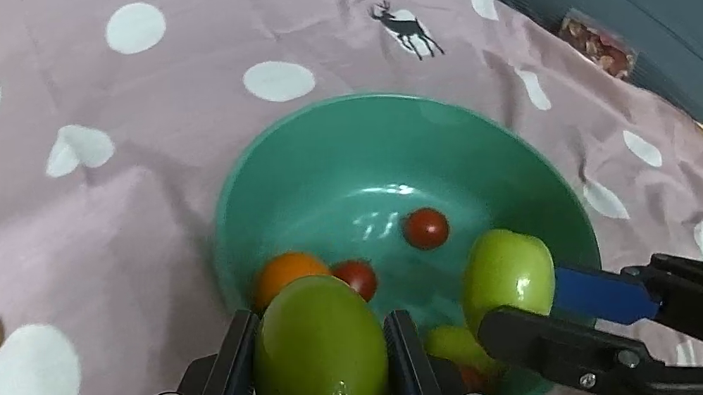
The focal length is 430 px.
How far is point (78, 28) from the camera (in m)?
0.40
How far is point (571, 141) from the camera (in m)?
0.43
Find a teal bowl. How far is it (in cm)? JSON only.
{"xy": [299, 158], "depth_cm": 26.8}
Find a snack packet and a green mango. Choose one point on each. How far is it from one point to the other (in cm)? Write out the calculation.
Snack packet: pixel (594, 46), depth ~ 49.6 cm
Green mango: pixel (320, 370), depth ~ 9.1 cm
Difference in the image plane ~ 46.7 cm
Depth difference = 49.6 - 9.1 = 40.5 cm
Total distance = sqrt(difference in the image plane**2 + depth difference**2) = sqrt(46.7**2 + 40.5**2) = 61.8 cm
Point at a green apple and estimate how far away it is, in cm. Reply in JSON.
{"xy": [506, 278], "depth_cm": 12.9}
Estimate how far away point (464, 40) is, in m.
0.53
